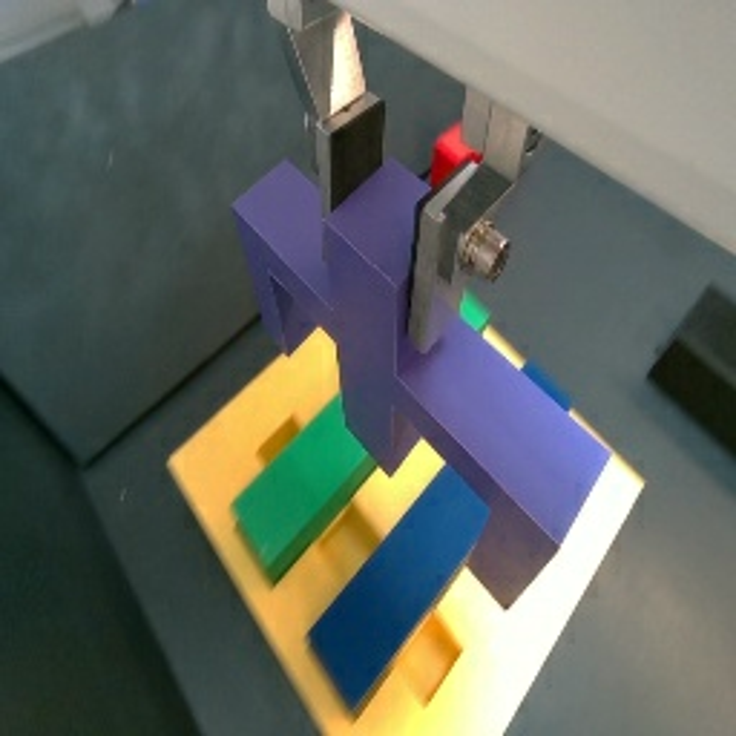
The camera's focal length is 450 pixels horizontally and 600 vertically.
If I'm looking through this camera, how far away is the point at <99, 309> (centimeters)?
34.5 cm.

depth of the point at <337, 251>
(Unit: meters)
0.139 m.

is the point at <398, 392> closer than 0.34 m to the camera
Yep.

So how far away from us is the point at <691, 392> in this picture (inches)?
14.9 in.

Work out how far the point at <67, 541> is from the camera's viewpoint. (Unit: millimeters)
290 mm.

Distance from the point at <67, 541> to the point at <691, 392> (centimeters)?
48.5 cm.

